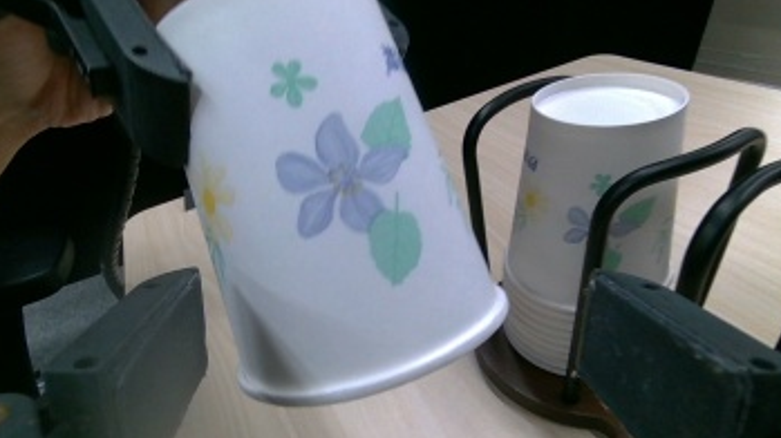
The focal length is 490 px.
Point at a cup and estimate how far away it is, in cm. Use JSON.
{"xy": [363, 298], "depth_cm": 9.7}
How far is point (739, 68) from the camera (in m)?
1.640
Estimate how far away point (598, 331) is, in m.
0.081
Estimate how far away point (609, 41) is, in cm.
101.0
